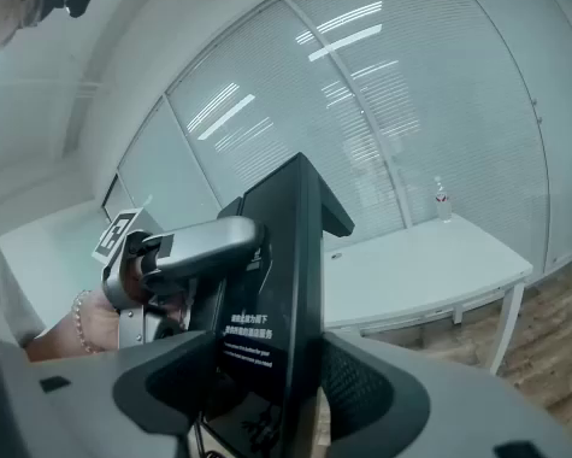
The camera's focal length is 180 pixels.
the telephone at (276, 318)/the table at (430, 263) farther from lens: table
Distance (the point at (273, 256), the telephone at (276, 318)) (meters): 0.039
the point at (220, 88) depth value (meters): 1.023
